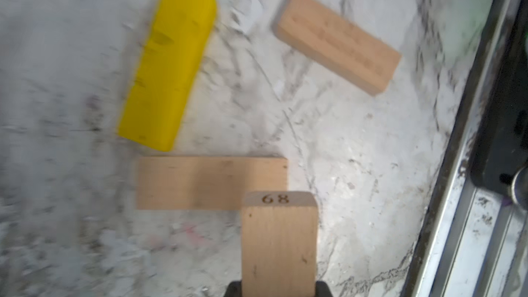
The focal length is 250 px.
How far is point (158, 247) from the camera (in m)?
0.16
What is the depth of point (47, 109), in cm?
15.4
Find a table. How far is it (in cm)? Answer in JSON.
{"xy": [30, 41], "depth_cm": 15.2}
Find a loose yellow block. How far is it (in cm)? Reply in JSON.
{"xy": [167, 67], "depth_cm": 14.4}
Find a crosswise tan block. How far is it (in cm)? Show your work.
Pixel: (205, 182)
Edge pixels: (137, 182), (287, 183)
Size in the image = √((287 - 137)² + (183 - 182)²) = 150 px
True size ≈ 8.9 cm
Distance from the camera = focal length · true size / size in the image = 250 · 8.9 / 150 = 14.8 cm
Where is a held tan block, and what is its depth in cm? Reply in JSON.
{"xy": [278, 248], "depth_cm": 7.7}
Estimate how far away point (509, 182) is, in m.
0.16
